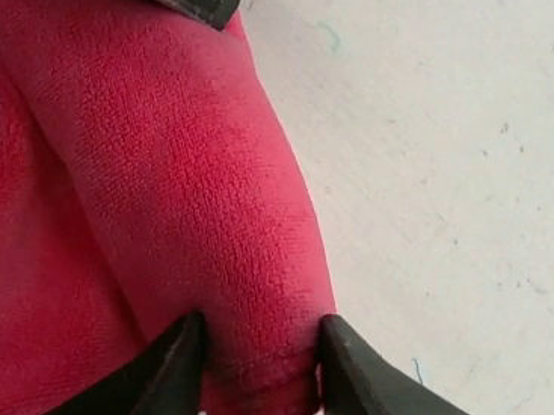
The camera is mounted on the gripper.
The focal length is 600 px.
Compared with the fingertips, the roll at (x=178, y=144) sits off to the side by 2.0 cm to the left.
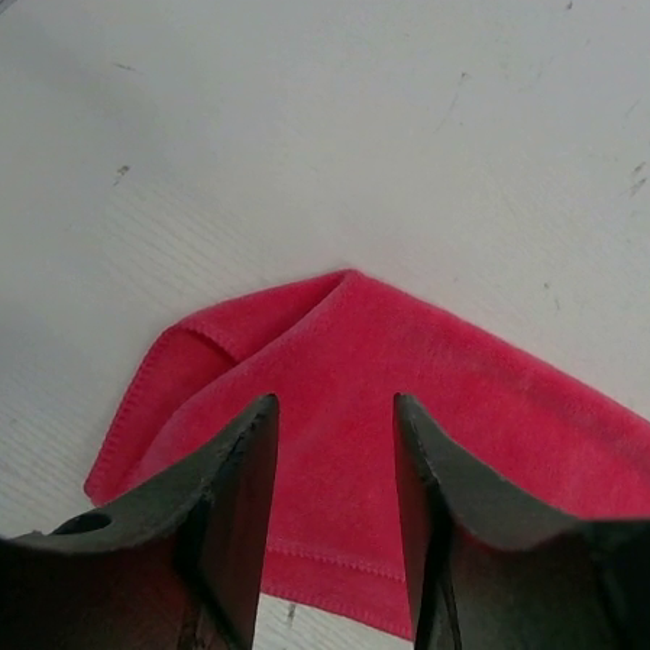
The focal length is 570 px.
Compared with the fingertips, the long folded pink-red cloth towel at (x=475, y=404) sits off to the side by 6.3 cm to the right.
